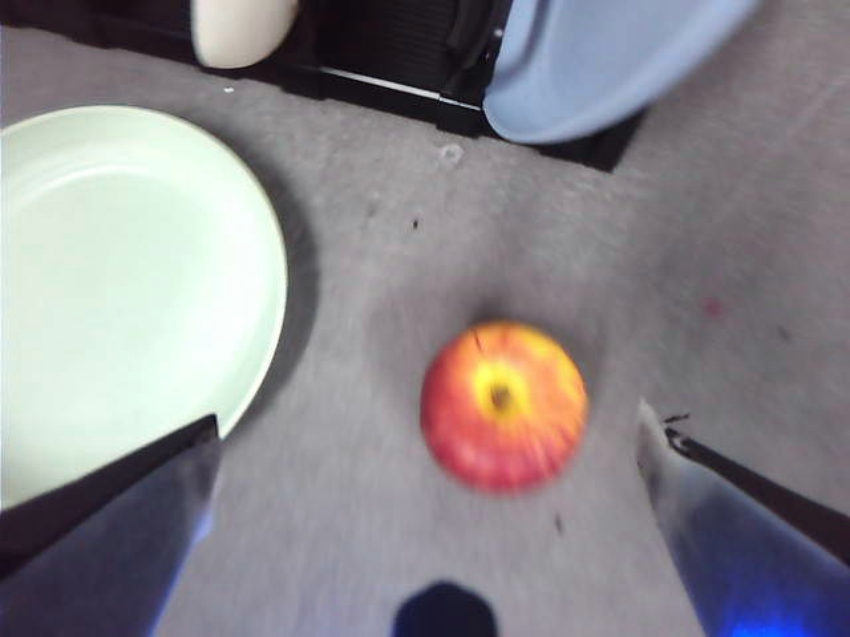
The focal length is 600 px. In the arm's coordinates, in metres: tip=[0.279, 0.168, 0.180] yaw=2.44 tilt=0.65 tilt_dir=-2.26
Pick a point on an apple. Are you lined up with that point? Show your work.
Apple: at (502, 414)
Where the gripper would land if lowered straight down: (433, 457)
Error right in the picture: about 0.027 m
Error up in the picture: about 0.016 m
Picture right, in the arm's axes = (cos(yaw), sin(yaw)) = (cos(2.44), sin(2.44)) = (-0.764, 0.645)
Picture up, in the arm's axes = (-sin(yaw), cos(yaw)) = (-0.645, -0.764)
Move = error right * picture right + error up * picture up = 0.027 * (-0.764, 0.645) + 0.016 * (-0.645, -0.764) = (-0.031, 0.005) m
Target = tip + move = (0.279, 0.168) + (-0.031, 0.005) = (0.248, 0.173) m
Distance to move = sqrt((-0.031)^2 + 0.005^2) = 0.031 m
Lined up (within 0.02 m)? 0.031 >= 0.02, so no
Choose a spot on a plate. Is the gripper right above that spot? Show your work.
Plate: at (146, 259)
Where the gripper would land if lowered straight down: (433, 457)
Error right in the picture: about -0.153 m
Error up in the picture: about 0.102 m
Picture right, in the arm's axes = (cos(yaw), sin(yaw)) = (cos(2.44), sin(2.44)) = (-0.764, 0.645)
Picture up, in the arm's axes = (-sin(yaw), cos(yaw)) = (-0.645, -0.764)
Move = error right * picture right + error up * picture up = -0.153 * (-0.764, 0.645) + 0.102 * (-0.645, -0.764) = (0.051, -0.177) m
Target = tip + move = (0.279, 0.168) + (0.051, -0.177) = (0.330, -0.009) m
Distance to move = sqrt(0.051^2 + (-0.177)^2) = 0.184 m
Lined up (within 0.02 m)? 0.184 >= 0.02, so no
